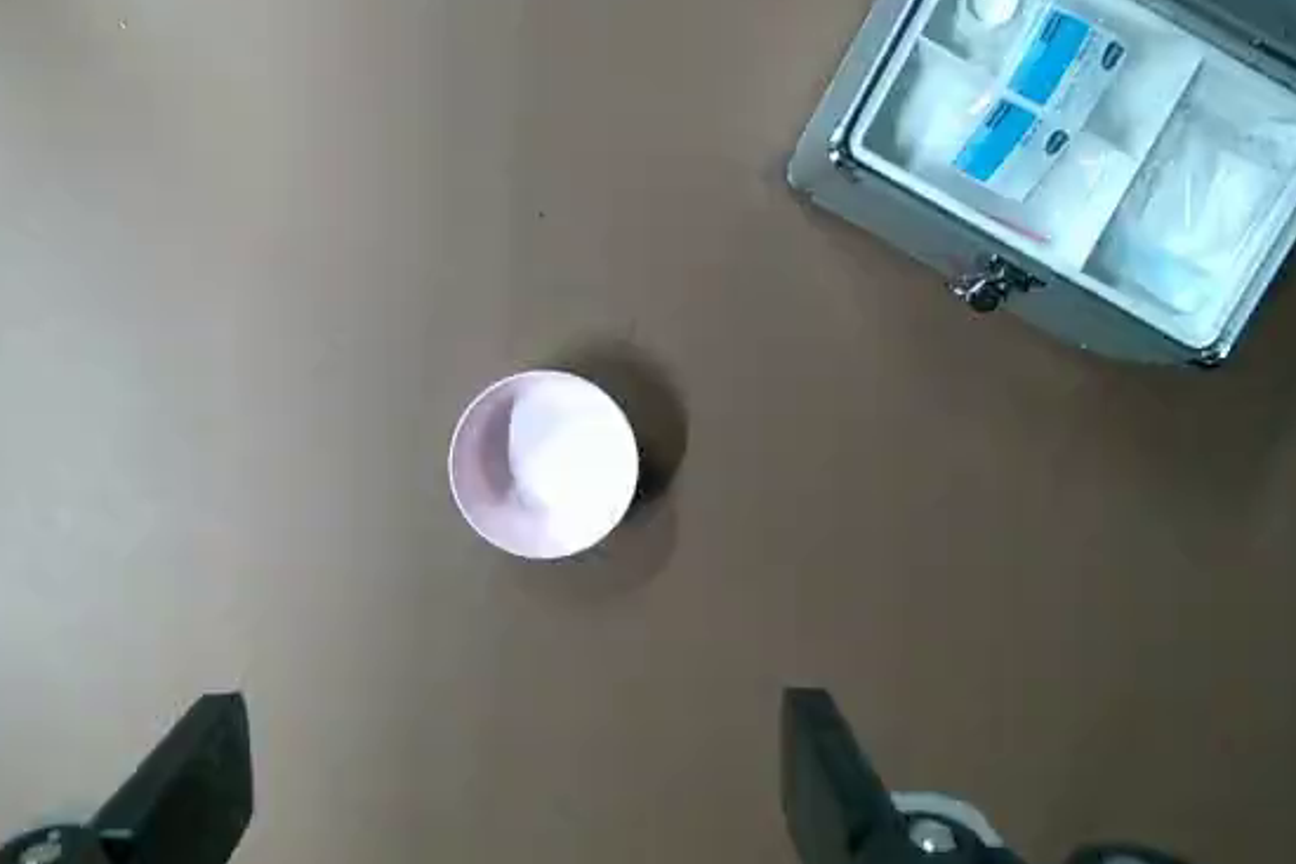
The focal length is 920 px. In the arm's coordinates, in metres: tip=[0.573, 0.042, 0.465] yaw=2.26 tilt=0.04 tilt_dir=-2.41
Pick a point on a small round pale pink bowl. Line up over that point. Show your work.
Small round pale pink bowl: at (536, 528)
Spot straight below the gripper: (564, 413)
Offset right in the picture ≈ -0.020 m
Offset up in the picture ≈ -0.075 m
Picture right, in the arm's axes = (cos(yaw), sin(yaw)) = (cos(2.26), sin(2.26)) = (-0.636, 0.772)
Picture up, in the arm's axes = (-sin(yaw), cos(yaw)) = (-0.772, -0.636)
Move = offset right × picture right + offset up × picture up = -0.020 × (-0.636, 0.772) + (-0.075) × (-0.772, -0.636) = (0.071, 0.032) m
New position = tip + move = (0.573, 0.042) + (0.071, 0.032) = (0.644, 0.074) m
Distance to move = √(0.071² + 0.032²) = 0.078 m
Lined up before moving (within 0.02 m)? 0.078 ≥ 0.02, so no
